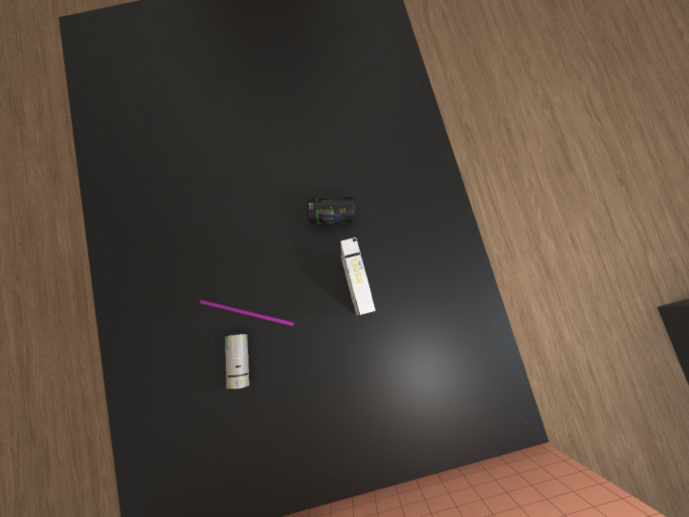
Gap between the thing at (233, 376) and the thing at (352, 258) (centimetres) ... 27.9
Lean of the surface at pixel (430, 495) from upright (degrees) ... 0
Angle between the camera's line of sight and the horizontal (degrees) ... 80
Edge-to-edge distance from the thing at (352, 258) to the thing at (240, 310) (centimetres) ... 16.2
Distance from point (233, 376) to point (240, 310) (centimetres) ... 16.4
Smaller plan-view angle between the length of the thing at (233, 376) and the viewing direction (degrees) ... 5
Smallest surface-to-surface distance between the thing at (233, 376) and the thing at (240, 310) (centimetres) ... 4.4
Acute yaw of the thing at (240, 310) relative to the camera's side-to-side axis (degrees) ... 13
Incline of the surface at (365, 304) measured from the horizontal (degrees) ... 0
